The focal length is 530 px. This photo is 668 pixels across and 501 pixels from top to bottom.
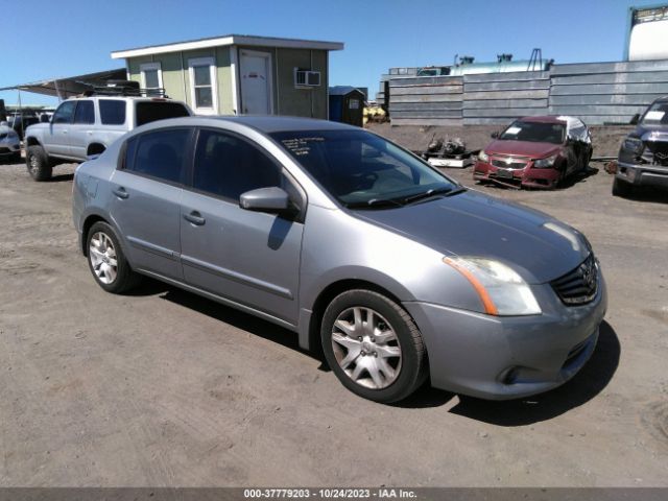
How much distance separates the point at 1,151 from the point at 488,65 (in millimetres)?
22345

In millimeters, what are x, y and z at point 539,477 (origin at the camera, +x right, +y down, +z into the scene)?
(988, 1093, 2529)

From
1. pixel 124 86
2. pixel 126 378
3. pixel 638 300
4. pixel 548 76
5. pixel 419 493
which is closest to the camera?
pixel 419 493

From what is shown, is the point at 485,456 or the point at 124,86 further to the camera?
the point at 124,86

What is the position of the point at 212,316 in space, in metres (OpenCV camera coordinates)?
(-1.02, 0.56, 4.41)

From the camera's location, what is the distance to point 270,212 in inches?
134

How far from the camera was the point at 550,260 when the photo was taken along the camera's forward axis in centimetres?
300

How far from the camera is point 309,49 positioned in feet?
57.5

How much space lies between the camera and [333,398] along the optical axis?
10.5 feet

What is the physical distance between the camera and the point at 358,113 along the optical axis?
2112cm

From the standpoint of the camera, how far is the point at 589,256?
3.39 metres

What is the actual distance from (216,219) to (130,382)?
1.22 metres

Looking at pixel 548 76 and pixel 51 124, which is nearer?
pixel 51 124

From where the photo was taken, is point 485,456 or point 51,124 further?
point 51,124

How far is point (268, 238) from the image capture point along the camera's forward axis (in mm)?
3416

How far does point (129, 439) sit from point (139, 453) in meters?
0.14

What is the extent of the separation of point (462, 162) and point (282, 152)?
1136 cm

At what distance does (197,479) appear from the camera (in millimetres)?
2533

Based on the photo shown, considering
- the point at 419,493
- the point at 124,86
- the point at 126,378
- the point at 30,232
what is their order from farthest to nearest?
the point at 124,86
the point at 30,232
the point at 126,378
the point at 419,493

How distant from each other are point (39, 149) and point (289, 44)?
8.09 metres

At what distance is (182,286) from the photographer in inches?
165

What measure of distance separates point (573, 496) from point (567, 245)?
148 centimetres

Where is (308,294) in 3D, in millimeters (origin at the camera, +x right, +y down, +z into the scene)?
(-159, 277, 3275)
